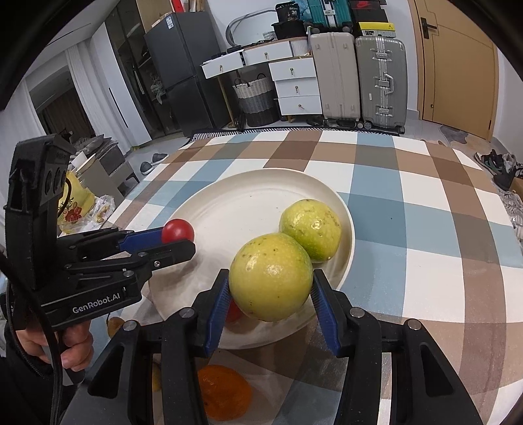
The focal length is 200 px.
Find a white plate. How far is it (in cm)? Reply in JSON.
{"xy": [242, 207], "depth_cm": 27.8}
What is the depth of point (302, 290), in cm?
10.4
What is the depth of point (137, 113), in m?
2.619
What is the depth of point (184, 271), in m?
0.227
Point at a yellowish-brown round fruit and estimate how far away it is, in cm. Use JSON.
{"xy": [271, 270], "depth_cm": 10.1}
